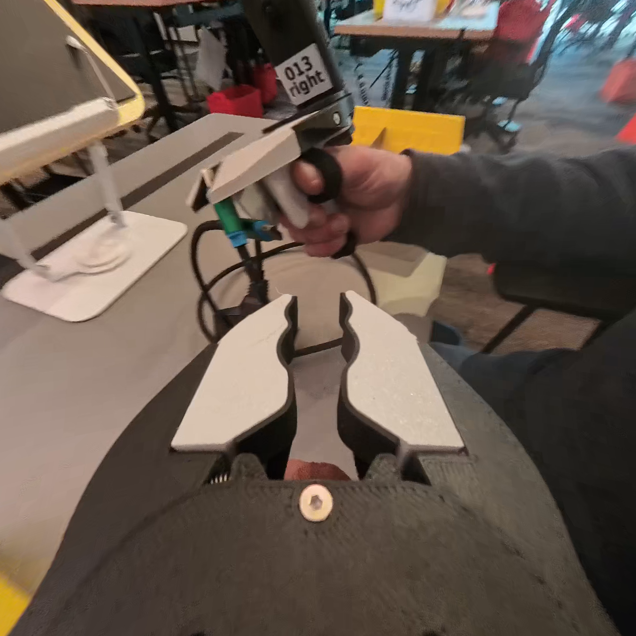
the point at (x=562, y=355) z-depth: 27.2 cm
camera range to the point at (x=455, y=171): 23.8 cm
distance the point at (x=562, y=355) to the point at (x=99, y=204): 76.1 cm
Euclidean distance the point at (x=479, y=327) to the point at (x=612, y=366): 108.7 cm
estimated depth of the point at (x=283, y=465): 24.2 cm
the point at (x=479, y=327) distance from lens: 116.7 cm
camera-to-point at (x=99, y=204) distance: 51.7 cm
